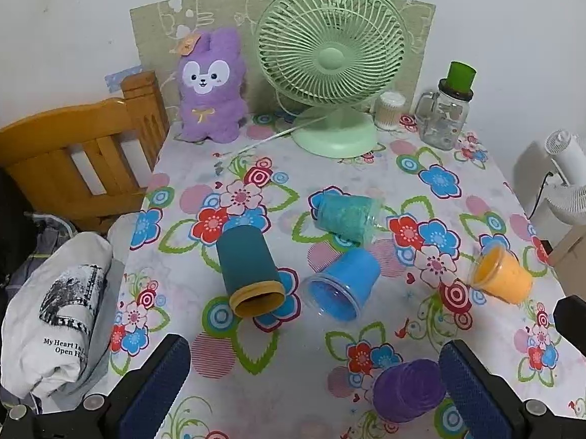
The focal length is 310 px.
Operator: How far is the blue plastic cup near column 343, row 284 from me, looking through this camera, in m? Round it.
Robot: 0.33 metres
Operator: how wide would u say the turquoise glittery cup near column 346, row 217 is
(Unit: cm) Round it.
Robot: 8 centimetres
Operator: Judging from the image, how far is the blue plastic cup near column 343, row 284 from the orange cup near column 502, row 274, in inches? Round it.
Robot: 9 inches
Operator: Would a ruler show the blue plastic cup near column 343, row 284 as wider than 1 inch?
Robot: yes
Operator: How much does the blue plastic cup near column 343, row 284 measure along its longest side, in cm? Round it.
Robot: 9 centimetres
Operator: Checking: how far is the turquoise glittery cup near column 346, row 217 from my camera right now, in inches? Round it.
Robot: 16 inches
